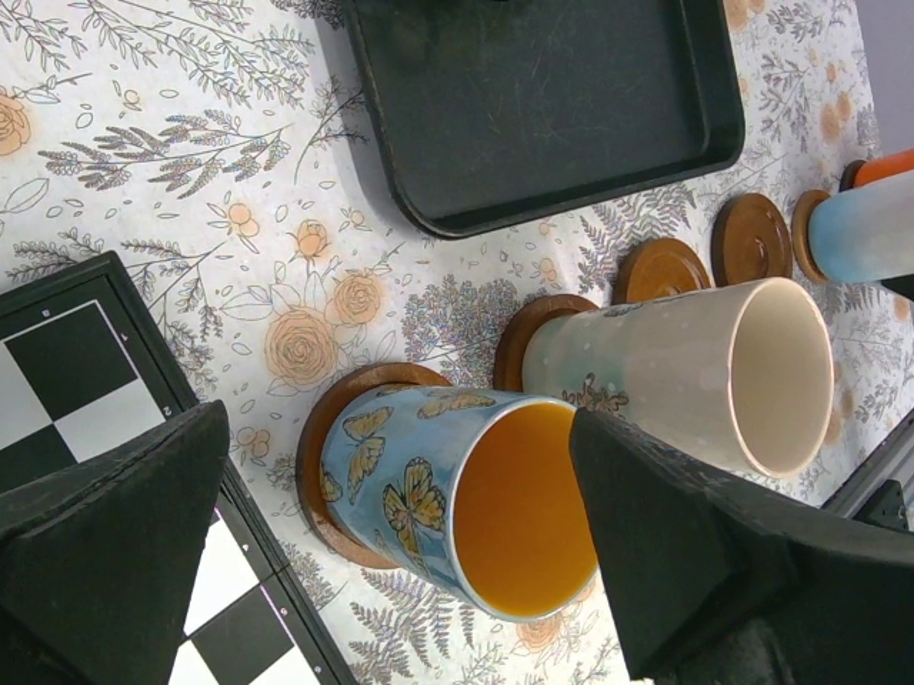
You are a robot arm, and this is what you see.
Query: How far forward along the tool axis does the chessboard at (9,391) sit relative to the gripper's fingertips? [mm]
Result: roughly 52 mm
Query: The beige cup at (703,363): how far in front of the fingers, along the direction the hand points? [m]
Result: roughly 0.085 m
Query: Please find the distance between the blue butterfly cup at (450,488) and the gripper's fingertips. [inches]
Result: roughly 2.7 in
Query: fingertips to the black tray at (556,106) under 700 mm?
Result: yes
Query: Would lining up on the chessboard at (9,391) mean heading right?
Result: no
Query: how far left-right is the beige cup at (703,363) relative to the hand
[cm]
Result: right by 13.0 cm
